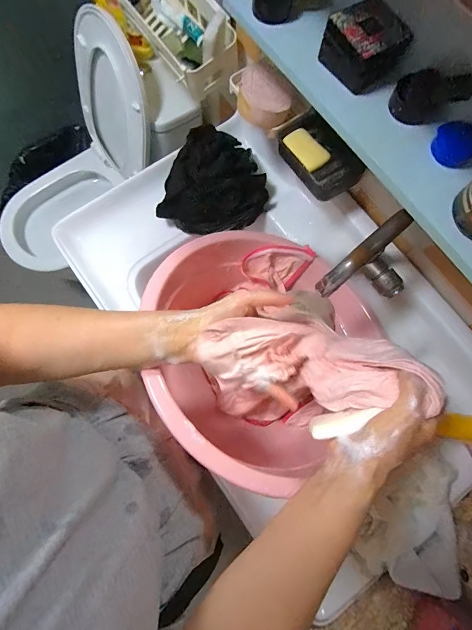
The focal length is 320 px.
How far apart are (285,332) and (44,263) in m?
0.979

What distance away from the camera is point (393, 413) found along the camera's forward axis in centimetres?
30.1

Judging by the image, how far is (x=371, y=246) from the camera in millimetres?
371

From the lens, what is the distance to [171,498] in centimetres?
39.7

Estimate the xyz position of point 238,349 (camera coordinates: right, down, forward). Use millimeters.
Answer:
(3, 41, 379)

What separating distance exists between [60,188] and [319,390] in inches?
46.23

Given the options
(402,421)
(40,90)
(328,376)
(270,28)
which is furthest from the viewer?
(40,90)

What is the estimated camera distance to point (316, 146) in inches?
20.80

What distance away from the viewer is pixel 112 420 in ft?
1.344

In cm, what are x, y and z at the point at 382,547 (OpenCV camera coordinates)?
(22.3, 35.4, 48.6)

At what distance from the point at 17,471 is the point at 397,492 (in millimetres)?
508

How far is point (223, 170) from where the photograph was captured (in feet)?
1.906

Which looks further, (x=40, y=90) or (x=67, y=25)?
(x=40, y=90)

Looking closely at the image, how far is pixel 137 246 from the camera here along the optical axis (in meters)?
0.642

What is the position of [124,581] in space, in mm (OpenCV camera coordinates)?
(-84, 200, 241)

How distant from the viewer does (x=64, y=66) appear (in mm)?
1055

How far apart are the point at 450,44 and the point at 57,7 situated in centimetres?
106.1

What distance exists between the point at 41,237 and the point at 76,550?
1.097m

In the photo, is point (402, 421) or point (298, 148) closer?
point (402, 421)

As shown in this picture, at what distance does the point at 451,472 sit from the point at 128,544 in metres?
0.510

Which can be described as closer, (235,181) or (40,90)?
(235,181)

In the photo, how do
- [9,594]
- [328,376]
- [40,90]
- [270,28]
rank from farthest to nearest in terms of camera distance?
[40,90], [270,28], [328,376], [9,594]

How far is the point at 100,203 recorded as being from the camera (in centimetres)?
61.7
